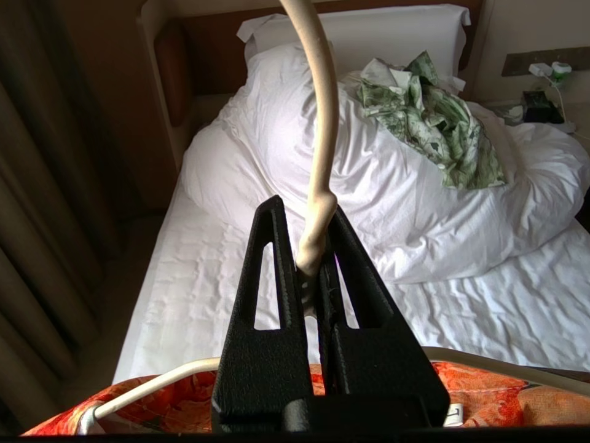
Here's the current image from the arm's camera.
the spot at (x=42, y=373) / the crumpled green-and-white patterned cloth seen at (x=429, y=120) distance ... 151.3 centimeters
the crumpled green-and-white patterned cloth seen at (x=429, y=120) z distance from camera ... 93.1 centimeters
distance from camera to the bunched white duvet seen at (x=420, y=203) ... 93.2 centimeters
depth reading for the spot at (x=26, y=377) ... 125.1 centimeters
